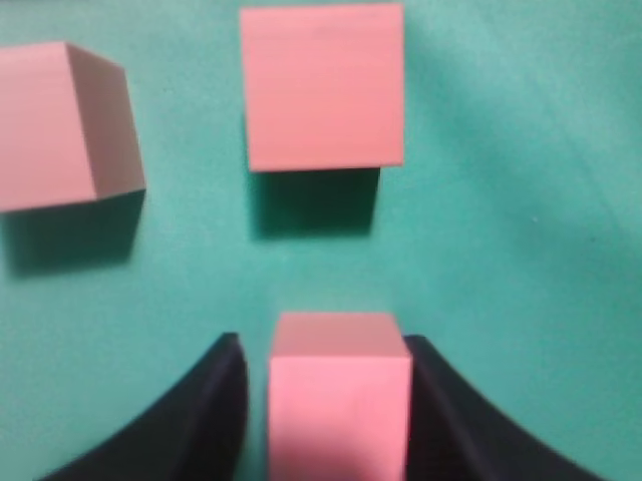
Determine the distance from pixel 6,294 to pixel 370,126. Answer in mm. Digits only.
103

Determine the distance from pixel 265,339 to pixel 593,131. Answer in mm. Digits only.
100

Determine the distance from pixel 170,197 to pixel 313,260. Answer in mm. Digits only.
40

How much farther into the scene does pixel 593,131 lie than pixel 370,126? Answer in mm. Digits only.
31

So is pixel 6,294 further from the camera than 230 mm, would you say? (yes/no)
No

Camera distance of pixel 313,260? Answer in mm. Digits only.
128

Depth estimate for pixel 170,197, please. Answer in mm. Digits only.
125

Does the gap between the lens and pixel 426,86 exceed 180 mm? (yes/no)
No

